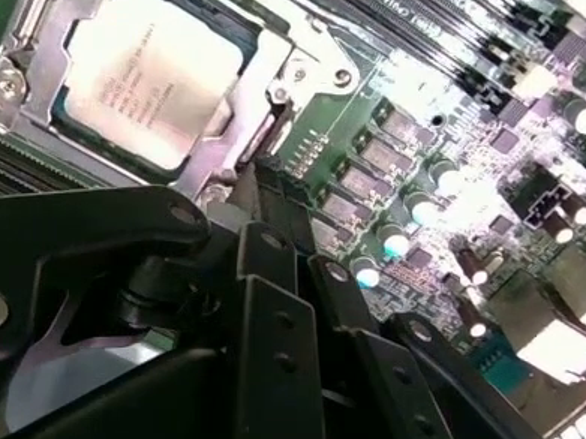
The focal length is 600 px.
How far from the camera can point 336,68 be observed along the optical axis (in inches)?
6.86

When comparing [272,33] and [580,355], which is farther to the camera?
[580,355]

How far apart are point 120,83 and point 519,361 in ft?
0.54

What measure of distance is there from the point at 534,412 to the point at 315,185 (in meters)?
0.11

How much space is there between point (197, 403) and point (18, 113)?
130 mm

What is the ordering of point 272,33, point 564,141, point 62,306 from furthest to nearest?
point 564,141 → point 272,33 → point 62,306

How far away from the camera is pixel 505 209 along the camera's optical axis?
201mm

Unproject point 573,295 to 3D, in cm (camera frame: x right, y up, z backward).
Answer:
(8.6, -2.4, -19.4)

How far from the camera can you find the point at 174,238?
0.10 meters

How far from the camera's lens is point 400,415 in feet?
0.27

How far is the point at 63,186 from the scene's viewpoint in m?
0.18

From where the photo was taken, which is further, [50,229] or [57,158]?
[57,158]

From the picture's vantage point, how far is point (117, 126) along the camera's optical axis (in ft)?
0.56

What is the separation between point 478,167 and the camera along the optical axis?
0.19 metres

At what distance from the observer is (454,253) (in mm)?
207

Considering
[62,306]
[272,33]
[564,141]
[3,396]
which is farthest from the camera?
[564,141]

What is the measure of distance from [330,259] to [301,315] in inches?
1.39

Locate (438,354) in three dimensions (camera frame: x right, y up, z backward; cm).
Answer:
(2.7, -2.6, -11.7)

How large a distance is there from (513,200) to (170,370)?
15.0cm

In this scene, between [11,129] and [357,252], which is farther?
[357,252]

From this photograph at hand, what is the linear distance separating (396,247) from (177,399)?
0.425 feet

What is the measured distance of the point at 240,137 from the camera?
6.94 inches

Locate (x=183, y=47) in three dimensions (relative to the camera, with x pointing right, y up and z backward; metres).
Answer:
(-0.030, 0.047, -0.161)
